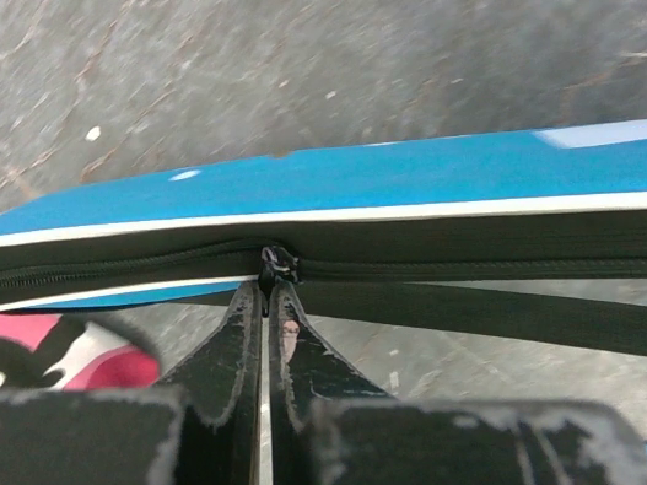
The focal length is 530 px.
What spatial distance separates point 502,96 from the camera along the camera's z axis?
0.875 feet

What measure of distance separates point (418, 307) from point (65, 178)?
0.21 m

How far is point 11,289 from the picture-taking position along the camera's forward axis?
163 millimetres

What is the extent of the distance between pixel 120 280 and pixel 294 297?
2.46 inches

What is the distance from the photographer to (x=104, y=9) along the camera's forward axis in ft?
0.96

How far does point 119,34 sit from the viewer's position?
29.1cm

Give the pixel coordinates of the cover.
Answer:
(481, 165)

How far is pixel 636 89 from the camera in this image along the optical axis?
26.0cm

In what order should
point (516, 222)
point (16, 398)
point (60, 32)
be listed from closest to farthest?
point (16, 398) → point (516, 222) → point (60, 32)

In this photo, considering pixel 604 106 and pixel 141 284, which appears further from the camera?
pixel 604 106

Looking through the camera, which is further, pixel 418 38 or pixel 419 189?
pixel 418 38

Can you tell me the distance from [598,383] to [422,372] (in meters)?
0.08

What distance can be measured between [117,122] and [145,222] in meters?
0.17

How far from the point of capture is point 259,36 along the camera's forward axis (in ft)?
0.92

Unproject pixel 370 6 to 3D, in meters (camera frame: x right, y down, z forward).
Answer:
(0.024, -0.123, 0.276)

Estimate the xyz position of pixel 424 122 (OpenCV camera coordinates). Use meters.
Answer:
(0.050, -0.060, 0.270)

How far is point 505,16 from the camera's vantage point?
26.8 cm

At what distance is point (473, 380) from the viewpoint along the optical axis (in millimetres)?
263
